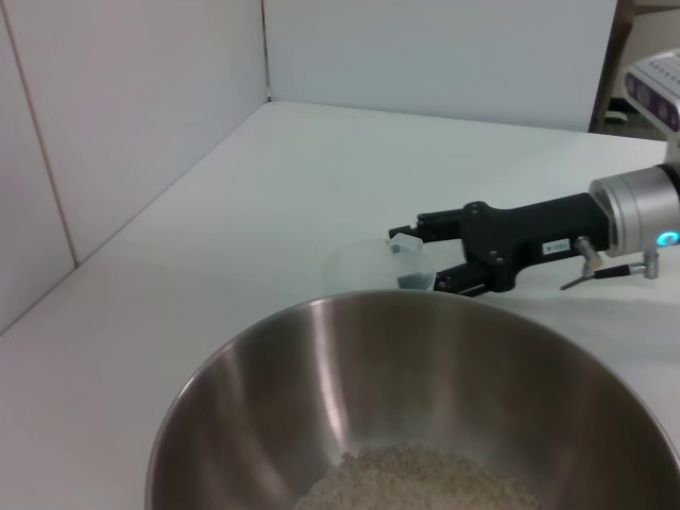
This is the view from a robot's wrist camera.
- Where along the depth axis is the bowl at (319, 361), counting from the camera (cm)? Round it. Digits only.
= 37
- How far away from the viewer does the grain cup at (379, 264) sit (cm)? Round it. Digits only.
= 53
- Range to the point at (48, 350) (cm)? Round it. Digits only.
= 46
